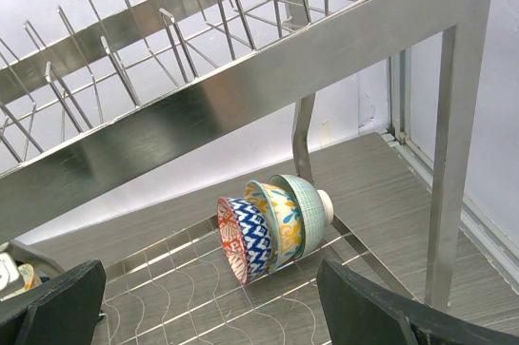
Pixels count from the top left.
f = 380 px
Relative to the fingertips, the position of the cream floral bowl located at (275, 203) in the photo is higher.
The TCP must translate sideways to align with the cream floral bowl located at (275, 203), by 72 mm right.
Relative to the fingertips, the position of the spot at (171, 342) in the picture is lower.
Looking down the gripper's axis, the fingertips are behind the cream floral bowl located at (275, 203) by 216 mm.
